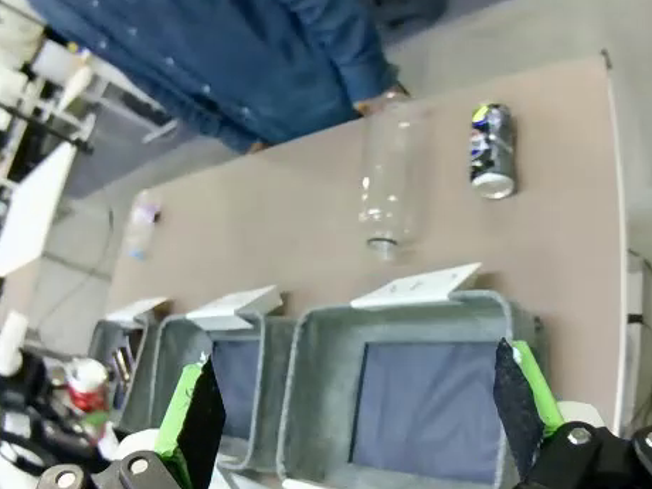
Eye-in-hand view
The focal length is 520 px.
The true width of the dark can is 5.7 cm.
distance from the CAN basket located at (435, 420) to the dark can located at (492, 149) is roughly 33.0 cm
